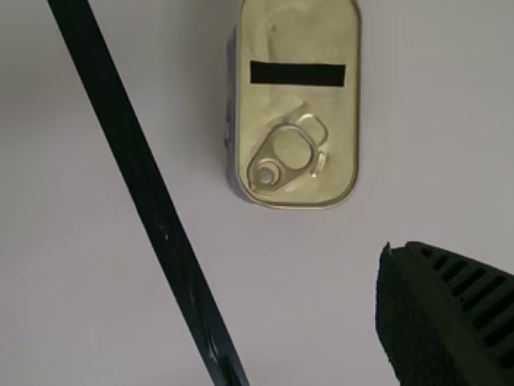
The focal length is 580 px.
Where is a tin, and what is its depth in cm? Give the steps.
Position in the image: (295, 47)
Endpoints: (230, 91), (359, 93)
Size in pixels = √((359 − 230)² + (93 − 91)²) = 129 px
Real size ≈ 5.8 cm
Depth = focal length × real size / size in pixels = 580 × 5.8 / 129 = 26.1 cm
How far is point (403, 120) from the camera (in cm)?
31.0
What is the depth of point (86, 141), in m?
0.285
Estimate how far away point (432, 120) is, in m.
0.313
